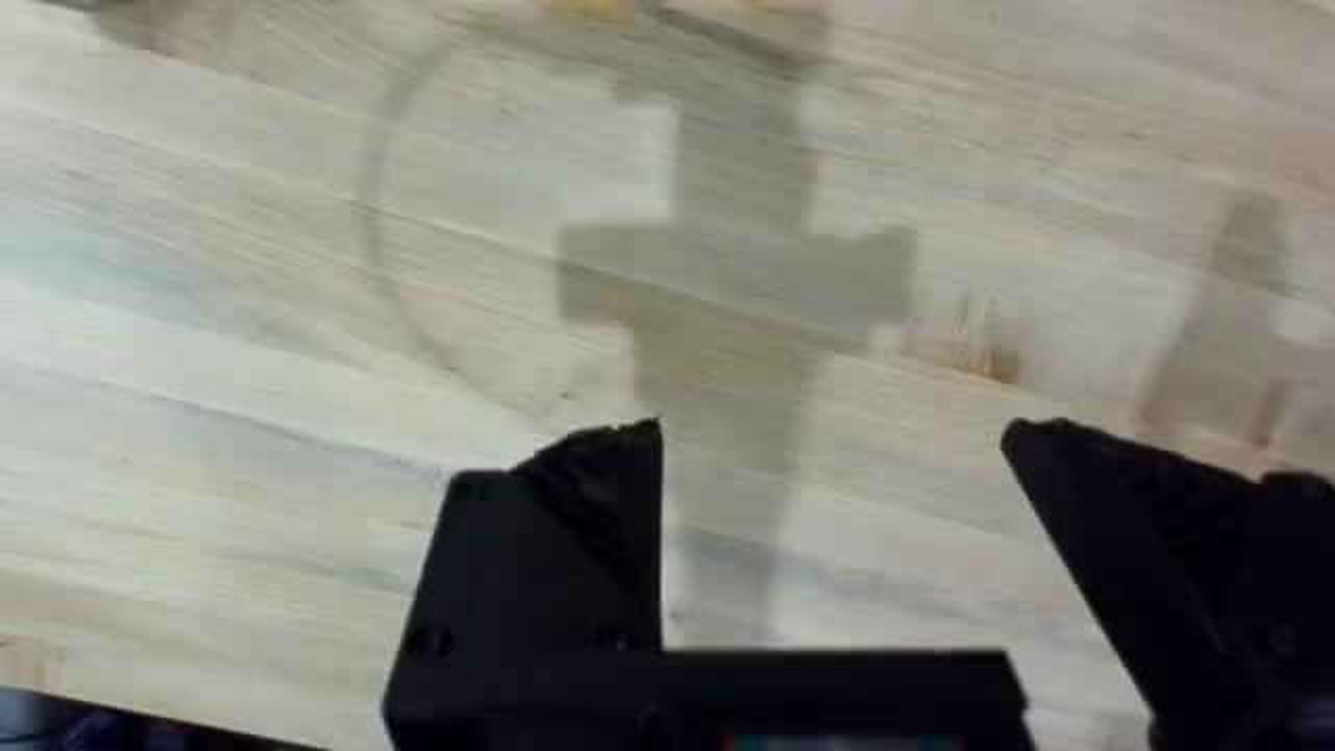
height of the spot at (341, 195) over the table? about 0.0 cm
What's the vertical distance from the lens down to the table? about 42.1 cm
